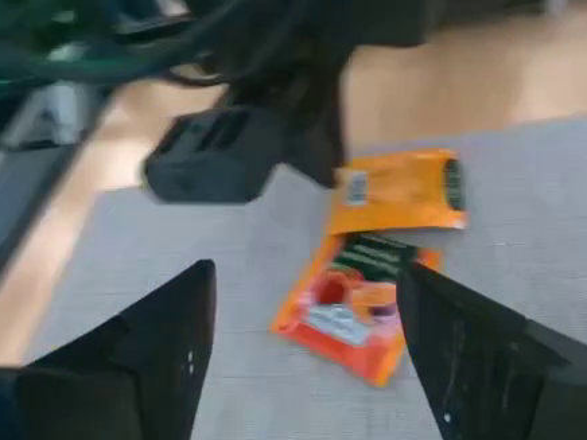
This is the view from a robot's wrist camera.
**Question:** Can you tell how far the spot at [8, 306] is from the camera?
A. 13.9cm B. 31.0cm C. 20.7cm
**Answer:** B.

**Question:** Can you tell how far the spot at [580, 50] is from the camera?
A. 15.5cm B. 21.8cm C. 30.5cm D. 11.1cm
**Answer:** C.

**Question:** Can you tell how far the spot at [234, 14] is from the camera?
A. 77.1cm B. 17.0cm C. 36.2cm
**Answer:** B.

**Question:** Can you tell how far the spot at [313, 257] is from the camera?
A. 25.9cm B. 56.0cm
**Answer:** A.

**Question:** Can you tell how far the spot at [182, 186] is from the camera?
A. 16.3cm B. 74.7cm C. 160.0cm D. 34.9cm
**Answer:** A.

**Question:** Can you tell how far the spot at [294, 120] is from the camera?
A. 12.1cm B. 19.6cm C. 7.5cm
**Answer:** B.

